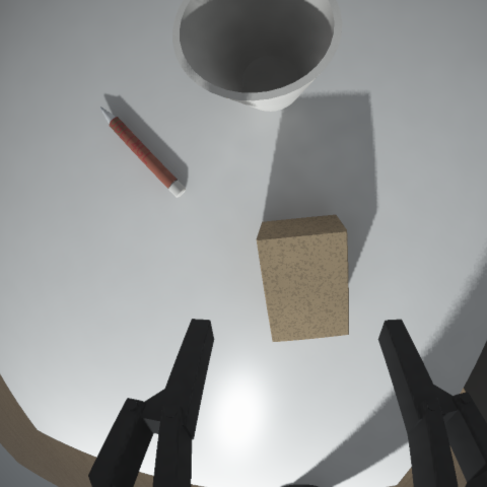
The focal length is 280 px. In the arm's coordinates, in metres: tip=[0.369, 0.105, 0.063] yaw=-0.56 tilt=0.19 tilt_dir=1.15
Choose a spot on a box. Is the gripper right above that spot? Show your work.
Box: at (305, 277)
Going straight down, the gripper lands at: (295, 276)
Offset right in the picture ~ 0.006 m
Offset up in the picture ~ -0.001 m
Picture right, in the arm's axes = (cos(yaw), sin(yaw)) = (cos(-0.56), sin(-0.56)) = (0.847, -0.531)
Picture up, in the arm's axes = (-sin(yaw), cos(yaw)) = (0.531, 0.847)
Move = offset right * picture right + offset up * picture up = 0.006 * (0.847, -0.531) + (-0.001) * (0.531, 0.847) = (0.005, -0.004) m
Target = tip + move = (0.369, 0.105) + (0.005, -0.004) = (0.374, 0.101) m
Length of the move = sqrt(0.005**2 + (-0.004)**2) = 0.006 m
Lined up (within 0.02 m)? 0.006 < 0.02, so yes
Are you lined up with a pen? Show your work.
Pen: at (144, 154)
Going straight down, the gripper lands at: (295, 276)
Offset right in the picture ~ -0.114 m
Offset up in the picture ~ 0.078 m
Picture right, in the arm's axes = (cos(yaw), sin(yaw)) = (cos(-0.56), sin(-0.56)) = (0.847, -0.531)
Picture up, in the arm's axes = (-sin(yaw), cos(yaw)) = (0.531, 0.847)
Move = offset right * picture right + offset up * picture up = -0.114 * (0.847, -0.531) + 0.078 * (0.531, 0.847) = (-0.055, 0.127) m
Target = tip + move = (0.369, 0.105) + (-0.055, 0.127) = (0.314, 0.232) m
Length of the move = sqrt((-0.055)**2 + 0.127**2) = 0.138 m
Lined up (within 0.02 m)? 0.138 >= 0.02, so no
